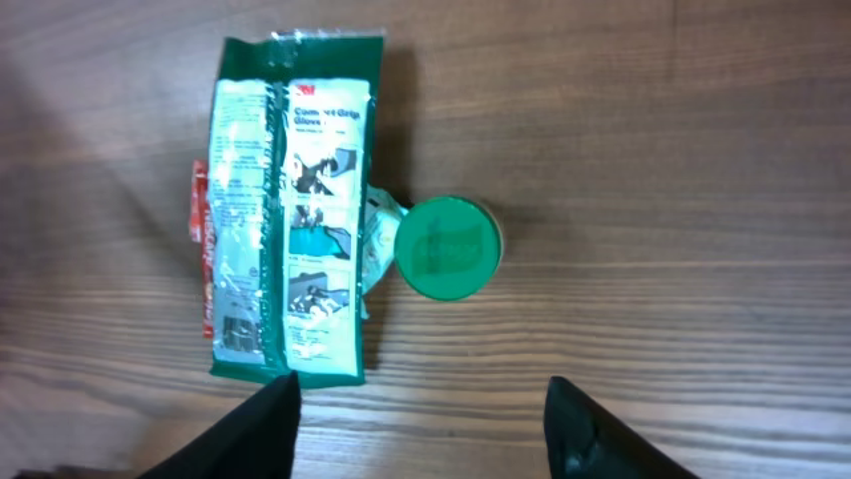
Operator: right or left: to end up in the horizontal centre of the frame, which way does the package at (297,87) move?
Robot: right
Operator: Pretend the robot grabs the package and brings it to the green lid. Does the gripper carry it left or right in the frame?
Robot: right
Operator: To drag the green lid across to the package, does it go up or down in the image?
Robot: up
